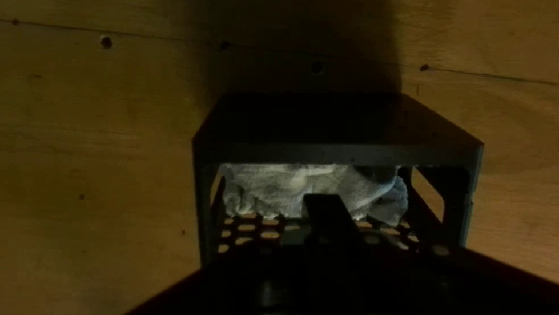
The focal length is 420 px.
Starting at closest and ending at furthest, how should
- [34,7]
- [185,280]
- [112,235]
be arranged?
[185,280] → [34,7] → [112,235]

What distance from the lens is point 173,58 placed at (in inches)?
12.25

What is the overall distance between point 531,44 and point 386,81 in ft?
0.33

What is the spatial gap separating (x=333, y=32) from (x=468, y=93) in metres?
0.11

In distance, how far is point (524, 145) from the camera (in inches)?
13.21

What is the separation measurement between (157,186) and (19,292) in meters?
0.19

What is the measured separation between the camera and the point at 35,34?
11.97 inches

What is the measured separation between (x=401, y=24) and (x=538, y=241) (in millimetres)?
216

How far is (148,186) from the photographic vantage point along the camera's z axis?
348 millimetres

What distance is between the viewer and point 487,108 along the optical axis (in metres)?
0.33

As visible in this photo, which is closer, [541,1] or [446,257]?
[446,257]

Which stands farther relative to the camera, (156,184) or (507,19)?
(156,184)

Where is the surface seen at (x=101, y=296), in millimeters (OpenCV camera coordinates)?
(-170, 133, 387)

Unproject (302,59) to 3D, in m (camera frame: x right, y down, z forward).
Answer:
(0.016, -0.072, 0.312)

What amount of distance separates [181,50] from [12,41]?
0.426ft

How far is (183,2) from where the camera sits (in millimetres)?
298

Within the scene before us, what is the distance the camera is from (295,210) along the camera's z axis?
0.855ft

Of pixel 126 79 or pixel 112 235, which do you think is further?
pixel 112 235

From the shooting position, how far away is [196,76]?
0.32m

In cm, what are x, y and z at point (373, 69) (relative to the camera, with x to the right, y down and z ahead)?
(6.8, -6.5, 31.5)

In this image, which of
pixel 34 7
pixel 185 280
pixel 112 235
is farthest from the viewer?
pixel 112 235

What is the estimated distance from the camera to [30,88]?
31.8cm

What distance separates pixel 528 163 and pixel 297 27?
0.683 feet
